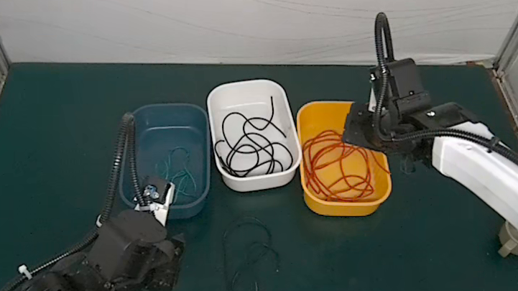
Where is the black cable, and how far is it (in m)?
(238, 287), 0.900 m
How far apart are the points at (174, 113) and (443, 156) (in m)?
0.583
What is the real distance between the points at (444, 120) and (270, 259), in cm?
42.9
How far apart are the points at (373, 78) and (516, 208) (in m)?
0.253
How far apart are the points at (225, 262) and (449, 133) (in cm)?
48.2
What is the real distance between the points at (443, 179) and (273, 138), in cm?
49.6
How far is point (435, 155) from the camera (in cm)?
62.2
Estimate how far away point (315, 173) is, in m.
1.031
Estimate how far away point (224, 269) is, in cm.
92.7
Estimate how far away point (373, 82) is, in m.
0.724
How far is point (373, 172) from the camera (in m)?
1.043
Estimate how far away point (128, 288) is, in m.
0.560
